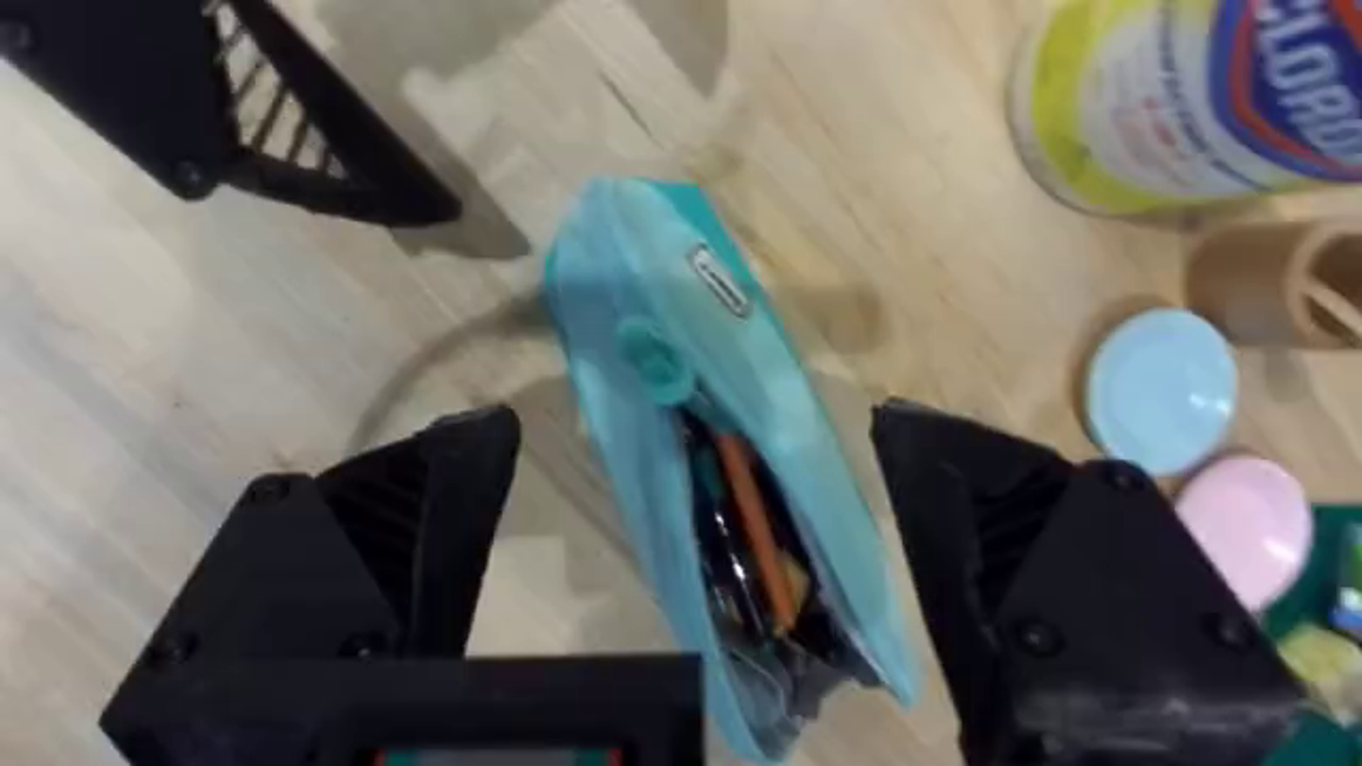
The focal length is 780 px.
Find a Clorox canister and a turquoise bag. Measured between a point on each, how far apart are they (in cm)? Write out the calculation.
Clorox canister: at (1184, 98), depth ~ 26.6 cm
Turquoise bag: at (665, 318), depth ~ 25.2 cm
Gap in the image plane ~ 19.3 cm
Depth gap = 26.6 - 25.2 = 1.4 cm
Straight-line distance = sqrt(gap in the image plane**2 + depth gap**2) = sqrt(19.3**2 + 1.4**2) = 19.4 cm
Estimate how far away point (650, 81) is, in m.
0.336
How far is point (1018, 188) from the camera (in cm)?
36.8
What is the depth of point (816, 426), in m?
0.305
